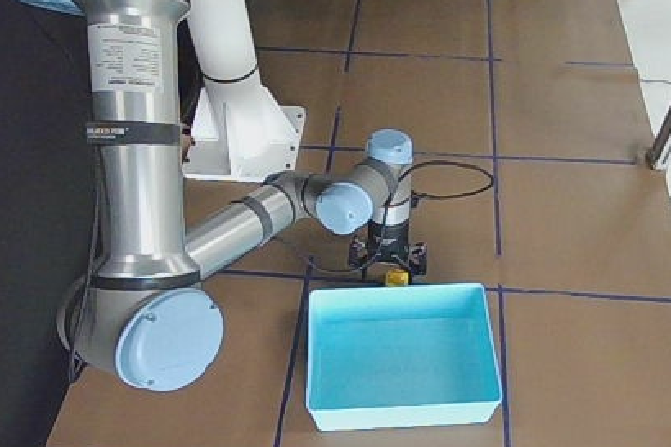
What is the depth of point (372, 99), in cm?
159.7
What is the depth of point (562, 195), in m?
1.391
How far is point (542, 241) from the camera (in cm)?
131.1
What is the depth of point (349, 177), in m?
0.927
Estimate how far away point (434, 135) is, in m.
1.511
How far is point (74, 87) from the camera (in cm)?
120.1
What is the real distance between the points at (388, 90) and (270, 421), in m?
0.975
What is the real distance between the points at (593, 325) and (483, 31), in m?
1.028
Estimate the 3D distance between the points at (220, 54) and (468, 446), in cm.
90.9
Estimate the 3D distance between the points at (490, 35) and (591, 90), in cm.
35.9
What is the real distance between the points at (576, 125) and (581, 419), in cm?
81.2
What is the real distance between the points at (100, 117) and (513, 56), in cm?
137.0
